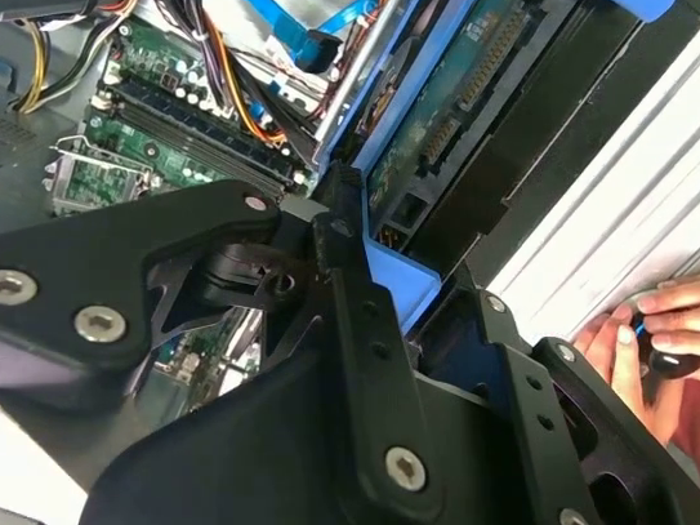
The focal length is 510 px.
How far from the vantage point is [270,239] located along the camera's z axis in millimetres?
112

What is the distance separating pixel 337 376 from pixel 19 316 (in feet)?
0.136

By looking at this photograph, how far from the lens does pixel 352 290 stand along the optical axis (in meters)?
0.092

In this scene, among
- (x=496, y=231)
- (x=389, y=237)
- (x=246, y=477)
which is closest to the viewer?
(x=246, y=477)

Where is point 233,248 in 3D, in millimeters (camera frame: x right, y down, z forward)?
(-24, -3, 104)

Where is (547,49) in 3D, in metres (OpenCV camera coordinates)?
(0.042, -0.046, 0.107)

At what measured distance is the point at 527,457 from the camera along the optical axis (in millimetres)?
75

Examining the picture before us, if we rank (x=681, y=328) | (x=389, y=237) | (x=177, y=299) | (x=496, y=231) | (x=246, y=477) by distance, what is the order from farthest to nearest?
(x=681, y=328) > (x=496, y=231) > (x=389, y=237) > (x=177, y=299) > (x=246, y=477)

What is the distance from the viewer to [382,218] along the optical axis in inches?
5.17

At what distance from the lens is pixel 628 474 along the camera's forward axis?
0.094m

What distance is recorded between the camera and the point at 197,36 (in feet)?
0.937

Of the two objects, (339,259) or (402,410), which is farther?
(339,259)

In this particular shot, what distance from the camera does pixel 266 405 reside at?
0.071 m

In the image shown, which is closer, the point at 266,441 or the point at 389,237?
the point at 266,441

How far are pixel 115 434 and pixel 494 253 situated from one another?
196mm

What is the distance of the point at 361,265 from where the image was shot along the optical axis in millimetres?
106

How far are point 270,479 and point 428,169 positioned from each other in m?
0.084

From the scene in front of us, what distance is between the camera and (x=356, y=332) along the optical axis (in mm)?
82

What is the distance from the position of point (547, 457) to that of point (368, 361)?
0.099 feet

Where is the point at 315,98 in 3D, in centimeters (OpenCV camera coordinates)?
(-2.2, -10.5, 32.6)

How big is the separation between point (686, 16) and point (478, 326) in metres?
0.155
